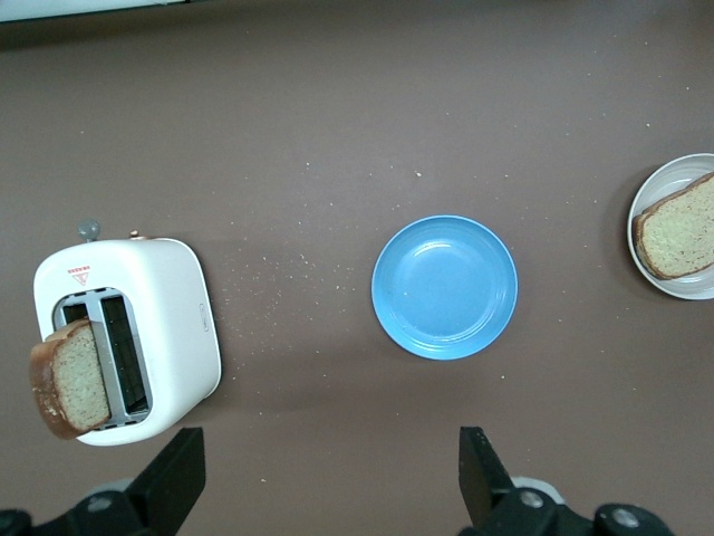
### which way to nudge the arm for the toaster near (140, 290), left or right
Left

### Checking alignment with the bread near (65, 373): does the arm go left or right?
Left

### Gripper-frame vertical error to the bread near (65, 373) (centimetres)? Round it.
Down by 5 centimeters

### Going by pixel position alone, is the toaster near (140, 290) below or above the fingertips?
Above

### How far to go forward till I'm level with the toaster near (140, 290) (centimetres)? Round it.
Approximately 29 centimeters

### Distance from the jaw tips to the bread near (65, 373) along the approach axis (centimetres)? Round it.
Approximately 24 centimeters

